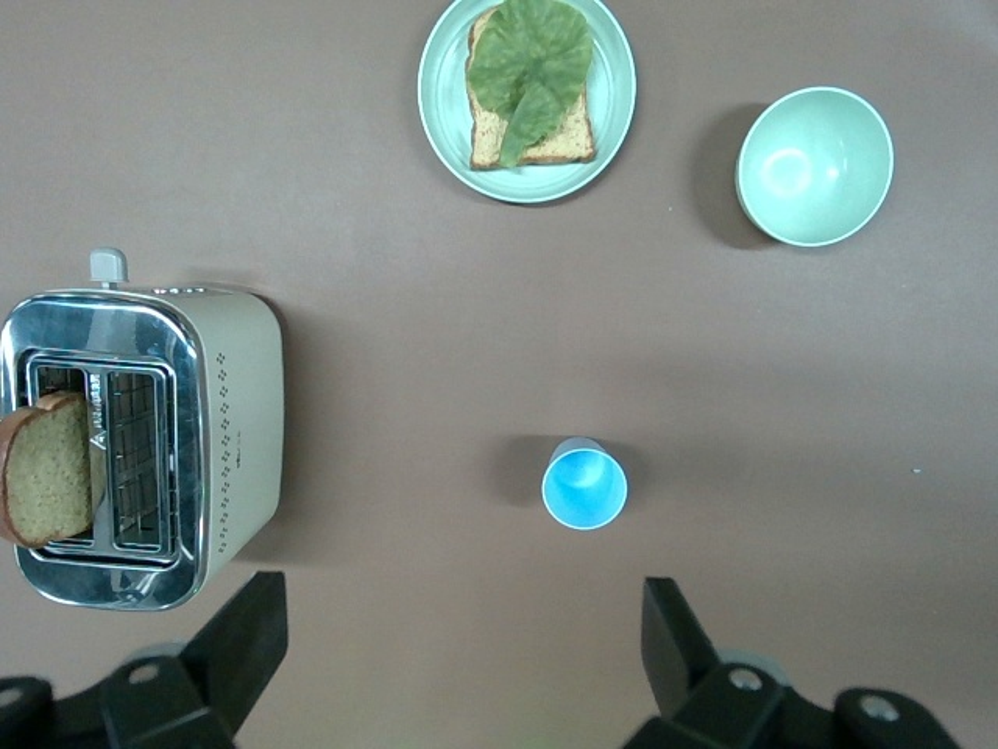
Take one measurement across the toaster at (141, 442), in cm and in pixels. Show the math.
True span ≈ 25.4 cm
Endpoints: (141, 286), (141, 609)
Apparent span = 609 - 286 = 323 px
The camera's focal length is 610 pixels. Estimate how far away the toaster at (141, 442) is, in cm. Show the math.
Distance = focal length * true span / apparent span = 610 * 25.4 / 323 = 48.0 cm
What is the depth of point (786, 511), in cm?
63.6
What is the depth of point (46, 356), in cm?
44.2
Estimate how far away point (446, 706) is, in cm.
68.2
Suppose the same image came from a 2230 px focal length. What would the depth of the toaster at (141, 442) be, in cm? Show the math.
Distance = focal length * true span / apparent span = 2230 * 25.4 / 323 = 175.4 cm
